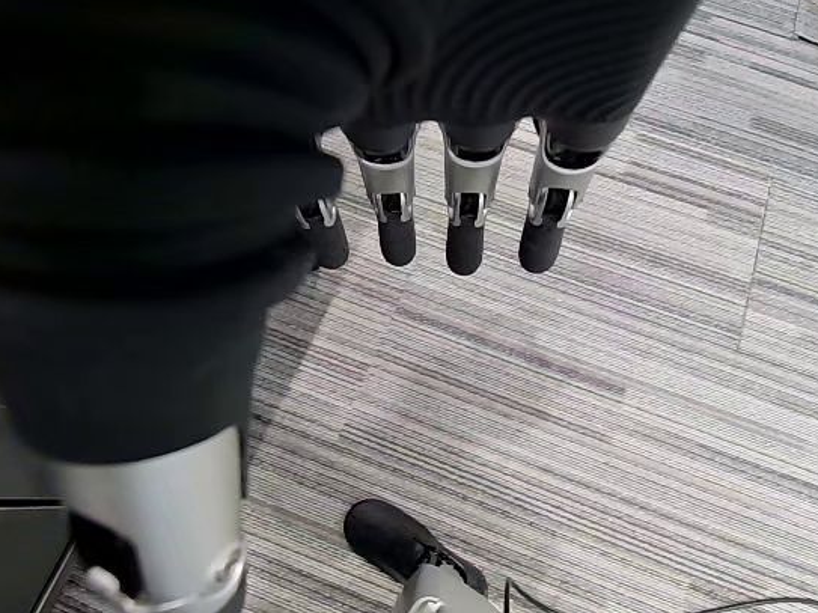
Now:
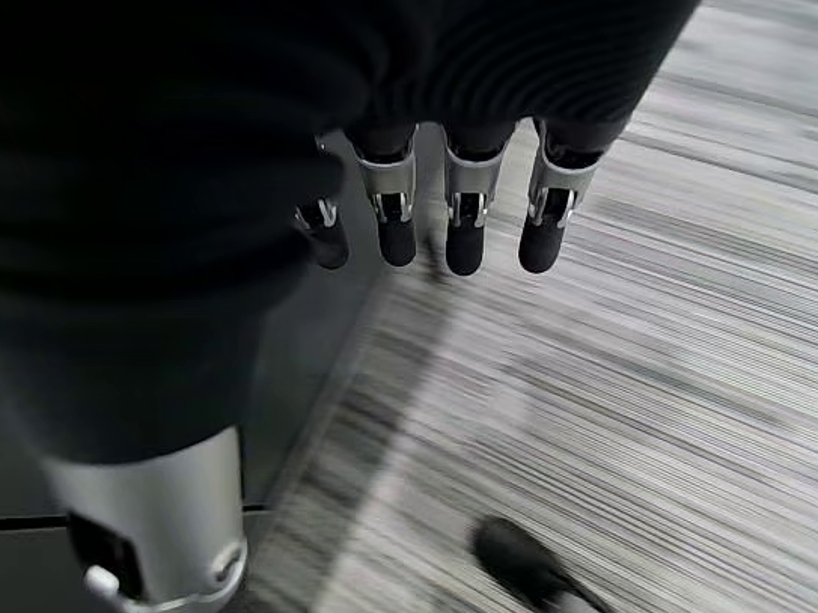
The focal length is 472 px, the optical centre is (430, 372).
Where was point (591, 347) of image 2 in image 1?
[456, 328]
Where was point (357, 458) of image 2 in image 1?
hidden
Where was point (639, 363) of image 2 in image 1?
[499, 342]
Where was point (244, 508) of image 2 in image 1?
hidden
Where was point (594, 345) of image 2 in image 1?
[459, 326]
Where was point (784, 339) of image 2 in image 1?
[617, 316]
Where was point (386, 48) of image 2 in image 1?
on the gripper
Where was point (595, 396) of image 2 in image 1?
[462, 374]
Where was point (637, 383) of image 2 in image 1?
[498, 360]
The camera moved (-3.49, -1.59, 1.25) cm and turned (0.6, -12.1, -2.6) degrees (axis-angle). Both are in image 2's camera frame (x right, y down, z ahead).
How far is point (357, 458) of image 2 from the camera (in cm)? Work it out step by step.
Same point in image 1: hidden, so can't triangulate
Depth ≈ 62.5 cm
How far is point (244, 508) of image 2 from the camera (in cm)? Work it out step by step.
Same point in image 1: hidden, so can't triangulate
Depth ≈ 62.5 cm
